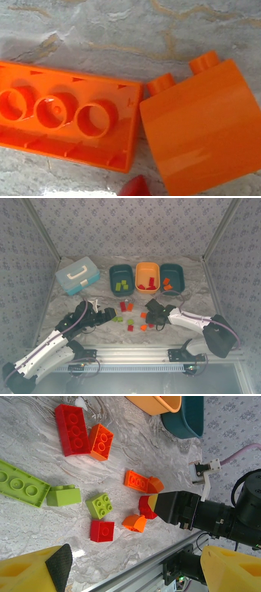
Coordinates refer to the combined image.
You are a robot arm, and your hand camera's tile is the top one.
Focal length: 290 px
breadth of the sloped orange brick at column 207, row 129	3.1 centimeters.
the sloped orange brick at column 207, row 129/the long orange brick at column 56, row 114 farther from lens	The long orange brick.
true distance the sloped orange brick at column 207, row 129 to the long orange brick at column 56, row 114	5.8 centimeters.
